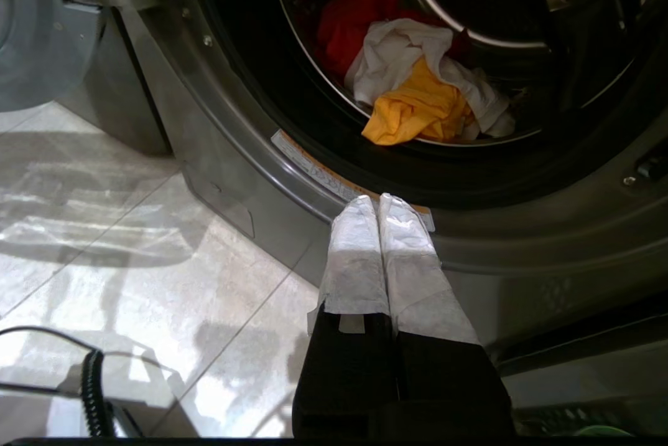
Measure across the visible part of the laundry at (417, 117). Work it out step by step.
Actual size ~ 11.6 cm
Edge pixels: (388, 145), (451, 85)
Apparent size = sqrt((451 - 388)**2 + (145 - 85)**2) = 87 px
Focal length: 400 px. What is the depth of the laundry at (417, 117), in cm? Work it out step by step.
Distance from the camera = focal length * actual size / apparent size = 400 * 11.6 / 87 = 53.3 cm
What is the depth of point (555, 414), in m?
0.577
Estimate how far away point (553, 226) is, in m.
0.393
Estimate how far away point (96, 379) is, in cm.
45.6
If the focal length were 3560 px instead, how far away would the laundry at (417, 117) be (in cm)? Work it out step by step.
Distance from the camera = focal length * actual size / apparent size = 3560 * 11.6 / 87 = 474.7 cm
